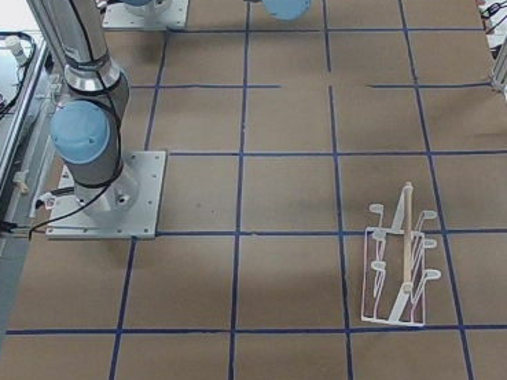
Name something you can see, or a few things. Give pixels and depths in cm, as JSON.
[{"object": "white wire cup rack", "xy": [395, 276], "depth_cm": 111.8}]
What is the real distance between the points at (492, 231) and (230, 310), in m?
0.63
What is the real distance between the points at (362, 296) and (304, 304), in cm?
12.6
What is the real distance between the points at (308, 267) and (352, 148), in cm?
36.9
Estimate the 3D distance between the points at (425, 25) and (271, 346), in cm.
112.5
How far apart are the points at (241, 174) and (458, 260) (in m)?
0.56
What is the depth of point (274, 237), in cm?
117.5
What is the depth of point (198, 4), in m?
1.60
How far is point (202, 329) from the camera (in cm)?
106.3
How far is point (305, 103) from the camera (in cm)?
139.0
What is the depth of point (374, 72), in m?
1.45
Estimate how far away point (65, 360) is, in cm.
103.0
